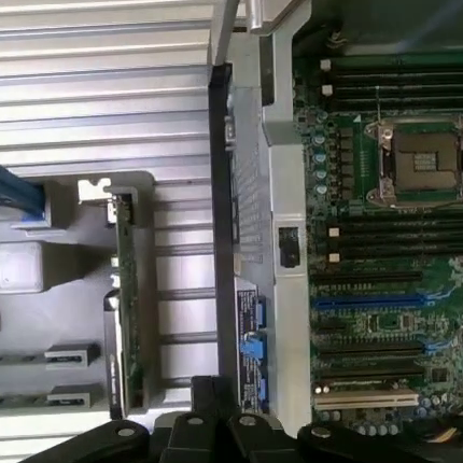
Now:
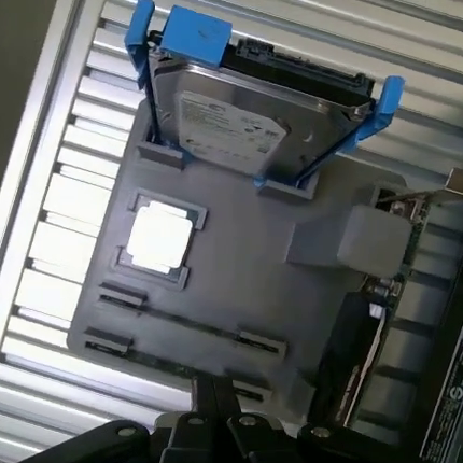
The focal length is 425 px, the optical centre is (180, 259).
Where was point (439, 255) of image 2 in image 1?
[203, 225]
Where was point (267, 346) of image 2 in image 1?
[72, 357]
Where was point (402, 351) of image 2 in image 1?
[205, 316]
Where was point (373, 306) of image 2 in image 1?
[111, 299]
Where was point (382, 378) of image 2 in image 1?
[193, 345]
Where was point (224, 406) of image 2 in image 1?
on the gripper
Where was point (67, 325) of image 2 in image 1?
out of view
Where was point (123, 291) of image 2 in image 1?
out of view
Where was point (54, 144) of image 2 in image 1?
out of view
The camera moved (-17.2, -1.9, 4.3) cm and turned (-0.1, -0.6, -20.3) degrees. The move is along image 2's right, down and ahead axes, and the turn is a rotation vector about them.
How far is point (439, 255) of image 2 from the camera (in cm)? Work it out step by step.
Same point in image 1: (203, 225)
Lens distortion: small
Corrected for the turn = (203, 225) rotated by (0.1, 0.6, 20.3) degrees = (218, 235)
Parallax in x = 218 - 439 = -221 px
Pixels from centre = 218 - 180 = 38 px
Depth = (focal length * move right - pixels from centre * move ahead) / parallax = (425 * (-17.2) - 38 * 4.3) / (-221) = (-7310 - 163.4) / (-221) = -7473.4 / (-221) = 33.8 cm
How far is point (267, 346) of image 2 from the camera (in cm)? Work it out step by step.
Same point in image 1: (72, 357)
Lens distortion: small
Corrected for the turn = (72, 357) rotated by (0.1, 0.6, 20.3) degrees = (50, 313)
Parallax in x = 50 - 267 = -217 px
Pixels from centre = 50 - 180 = -130 px
Depth = (focal length * move right - pixels from centre * move ahead) / parallax = (425 * (-17.2) - (-130) * 4.3) / (-217) = (-7310 - (-559)) / (-217) = -6751 / (-217) = 31.1 cm
